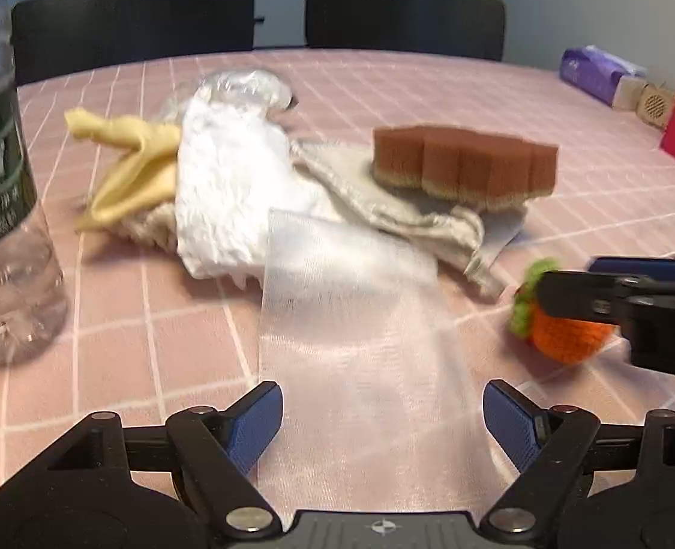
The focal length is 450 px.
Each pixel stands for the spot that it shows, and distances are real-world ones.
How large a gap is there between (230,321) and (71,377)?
82 millimetres

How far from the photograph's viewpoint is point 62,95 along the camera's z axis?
1.505ft

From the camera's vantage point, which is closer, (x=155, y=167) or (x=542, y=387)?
(x=542, y=387)

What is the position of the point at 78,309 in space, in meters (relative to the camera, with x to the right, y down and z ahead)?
(-0.134, 0.017, 0.203)

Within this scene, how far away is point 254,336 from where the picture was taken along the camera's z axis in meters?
0.203

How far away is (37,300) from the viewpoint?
17.4 centimetres

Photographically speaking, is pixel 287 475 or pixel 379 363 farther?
pixel 379 363

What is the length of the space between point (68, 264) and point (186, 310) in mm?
89

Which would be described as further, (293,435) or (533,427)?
(293,435)

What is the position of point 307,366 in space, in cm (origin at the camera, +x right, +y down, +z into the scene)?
(-1.3, 3.9, 19.0)

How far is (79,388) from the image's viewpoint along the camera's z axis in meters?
0.170

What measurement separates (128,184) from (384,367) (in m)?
0.154

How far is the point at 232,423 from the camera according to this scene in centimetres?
11.3

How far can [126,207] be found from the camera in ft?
0.681

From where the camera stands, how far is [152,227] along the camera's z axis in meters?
0.217

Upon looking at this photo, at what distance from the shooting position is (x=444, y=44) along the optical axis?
2.502 ft

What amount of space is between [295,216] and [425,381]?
9.1 centimetres
